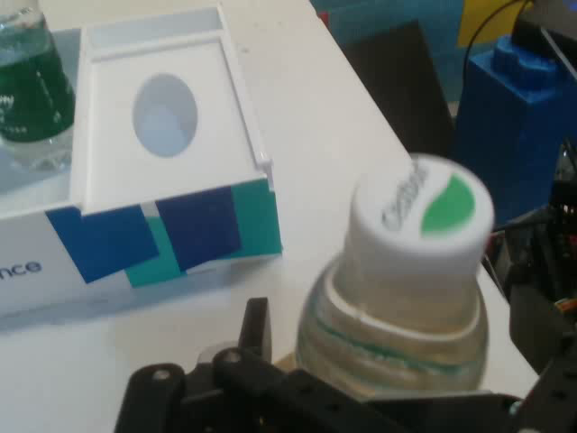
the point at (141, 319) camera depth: 0.328 m
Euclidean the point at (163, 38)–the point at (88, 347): 0.247 m
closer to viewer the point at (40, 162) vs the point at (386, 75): the point at (40, 162)
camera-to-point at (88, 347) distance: 0.318 m
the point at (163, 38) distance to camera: 0.434 m
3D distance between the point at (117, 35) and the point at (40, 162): 0.114 m
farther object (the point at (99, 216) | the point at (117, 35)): the point at (117, 35)
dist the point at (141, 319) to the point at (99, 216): 0.073 m
